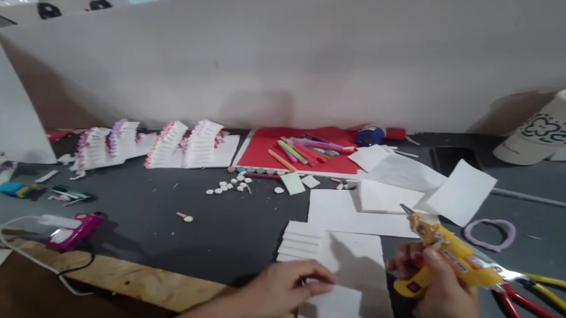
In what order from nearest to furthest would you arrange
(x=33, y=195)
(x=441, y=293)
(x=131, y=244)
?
(x=441, y=293), (x=131, y=244), (x=33, y=195)

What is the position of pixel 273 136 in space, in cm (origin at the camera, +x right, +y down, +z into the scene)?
(-3.1, -8.7, 66.1)

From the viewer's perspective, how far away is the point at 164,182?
1.785ft

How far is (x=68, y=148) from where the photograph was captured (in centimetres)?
76.7

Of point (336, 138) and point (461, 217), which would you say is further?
point (336, 138)

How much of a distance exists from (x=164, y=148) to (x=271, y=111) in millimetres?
347

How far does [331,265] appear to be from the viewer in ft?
1.089

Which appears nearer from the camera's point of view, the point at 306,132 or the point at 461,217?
the point at 461,217

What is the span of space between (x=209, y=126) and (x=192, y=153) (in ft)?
0.380

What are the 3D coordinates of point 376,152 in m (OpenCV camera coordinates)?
(0.225, -0.018, 0.561)

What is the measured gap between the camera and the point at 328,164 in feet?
1.781

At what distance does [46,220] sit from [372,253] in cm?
61.6

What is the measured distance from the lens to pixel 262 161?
0.566 meters

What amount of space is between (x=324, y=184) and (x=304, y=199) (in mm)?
68

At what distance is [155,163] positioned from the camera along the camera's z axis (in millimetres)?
602

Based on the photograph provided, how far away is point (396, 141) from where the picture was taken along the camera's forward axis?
0.612m

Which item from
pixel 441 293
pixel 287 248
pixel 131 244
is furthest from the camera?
pixel 131 244

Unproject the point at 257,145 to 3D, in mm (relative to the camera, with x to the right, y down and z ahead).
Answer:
(-76, -52, 631)

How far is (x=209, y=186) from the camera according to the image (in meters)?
0.510

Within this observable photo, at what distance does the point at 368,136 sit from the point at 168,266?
57.5cm

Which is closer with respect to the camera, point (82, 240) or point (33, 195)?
point (82, 240)

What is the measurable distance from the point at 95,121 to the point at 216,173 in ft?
1.973

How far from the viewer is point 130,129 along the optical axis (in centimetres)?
69.3
